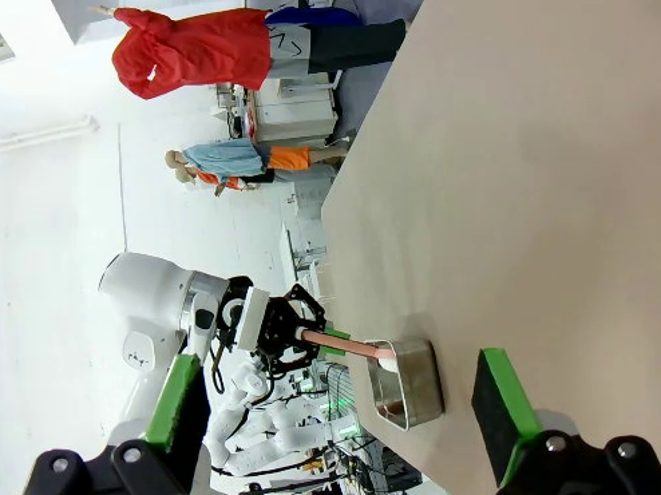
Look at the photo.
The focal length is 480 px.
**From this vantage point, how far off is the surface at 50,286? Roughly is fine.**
Its depth is about 162 inches.

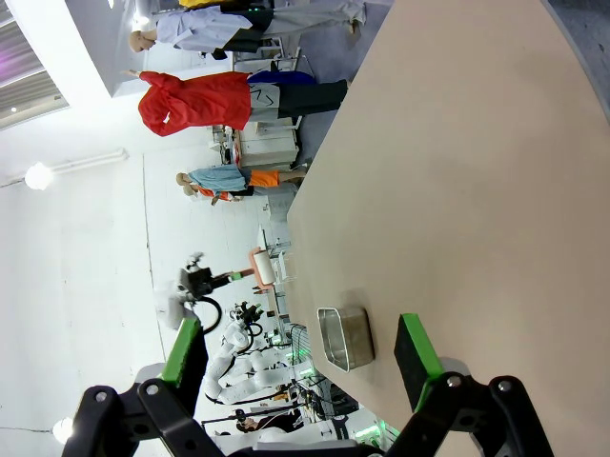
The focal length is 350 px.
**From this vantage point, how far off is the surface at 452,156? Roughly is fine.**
Its depth is about 13 inches.

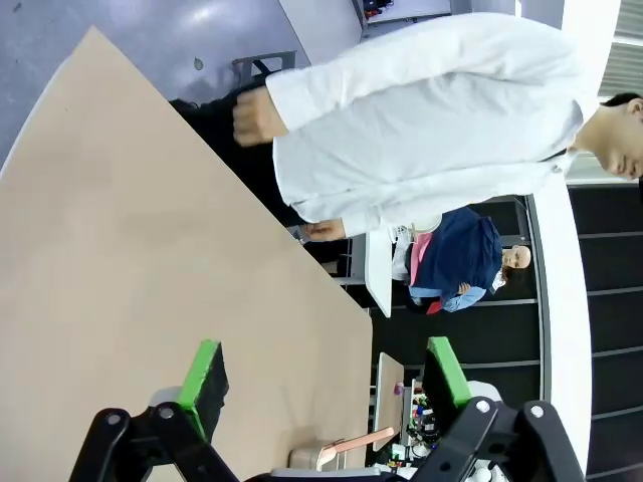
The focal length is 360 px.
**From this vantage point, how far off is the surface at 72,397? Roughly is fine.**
Its depth is about 8 inches.

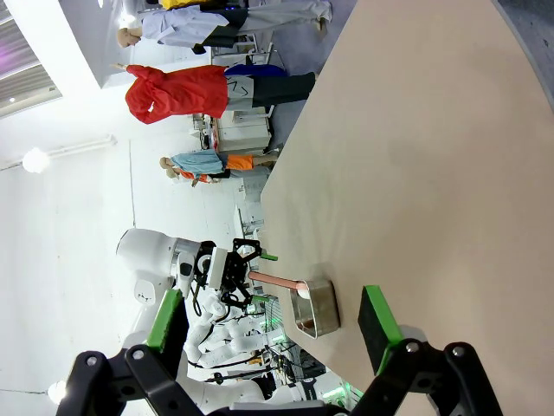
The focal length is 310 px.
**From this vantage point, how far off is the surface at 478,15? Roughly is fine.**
Its depth is about 7 inches.

